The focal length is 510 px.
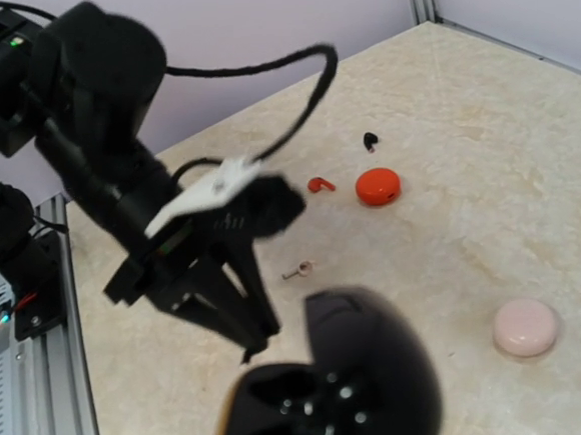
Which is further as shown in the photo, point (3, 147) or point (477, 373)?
point (477, 373)

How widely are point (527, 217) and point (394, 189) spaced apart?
140mm

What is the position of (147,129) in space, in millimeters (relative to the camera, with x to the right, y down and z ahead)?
(-236, -146, 821)

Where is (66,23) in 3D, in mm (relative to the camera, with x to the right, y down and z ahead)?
(-117, -102, 245)

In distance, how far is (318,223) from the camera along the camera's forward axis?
0.556 m

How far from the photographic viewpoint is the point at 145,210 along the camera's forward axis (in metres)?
0.304

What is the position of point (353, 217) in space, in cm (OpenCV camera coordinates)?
(6.7, 0.0, 54.6)

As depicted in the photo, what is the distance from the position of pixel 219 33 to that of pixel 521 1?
47.0 cm

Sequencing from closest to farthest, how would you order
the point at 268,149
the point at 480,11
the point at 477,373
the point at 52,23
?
the point at 52,23 < the point at 477,373 < the point at 268,149 < the point at 480,11

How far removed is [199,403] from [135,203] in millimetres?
209

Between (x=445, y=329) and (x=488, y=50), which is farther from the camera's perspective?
(x=488, y=50)

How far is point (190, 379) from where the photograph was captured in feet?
1.466

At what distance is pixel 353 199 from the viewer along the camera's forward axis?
56.9cm

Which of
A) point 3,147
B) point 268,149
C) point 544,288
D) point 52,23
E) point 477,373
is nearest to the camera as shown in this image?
point 52,23

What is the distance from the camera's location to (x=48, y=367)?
51.4 cm

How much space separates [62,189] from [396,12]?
0.679 metres

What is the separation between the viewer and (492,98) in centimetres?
63.7

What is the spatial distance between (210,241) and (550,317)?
26.1 centimetres

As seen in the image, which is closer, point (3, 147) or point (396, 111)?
point (3, 147)

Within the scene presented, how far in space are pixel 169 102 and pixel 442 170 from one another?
0.469 metres

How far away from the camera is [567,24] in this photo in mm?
637

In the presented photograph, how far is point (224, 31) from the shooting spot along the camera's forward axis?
795 millimetres

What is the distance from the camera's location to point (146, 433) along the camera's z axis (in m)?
0.415
